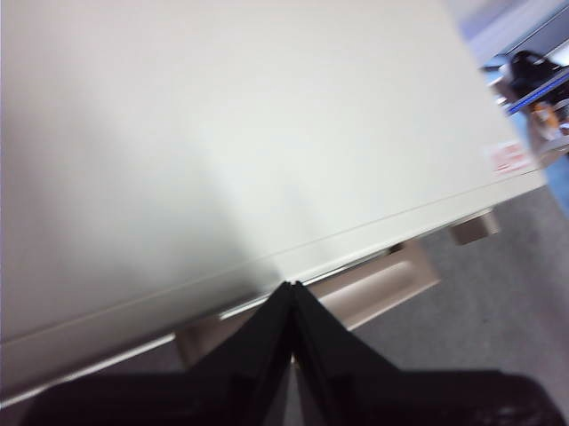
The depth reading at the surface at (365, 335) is 41.3cm.
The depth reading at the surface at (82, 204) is 12.5cm.
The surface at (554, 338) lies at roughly 57.7cm from the camera.
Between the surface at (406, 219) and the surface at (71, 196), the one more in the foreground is the surface at (71, 196).
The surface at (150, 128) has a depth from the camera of 14.7cm.
